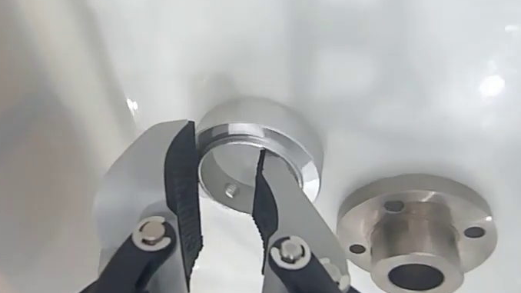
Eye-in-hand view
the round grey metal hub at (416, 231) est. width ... 4.2 centimeters
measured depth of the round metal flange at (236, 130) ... 12.3 centimeters
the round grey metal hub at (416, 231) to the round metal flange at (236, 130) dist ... 7.0 centimeters
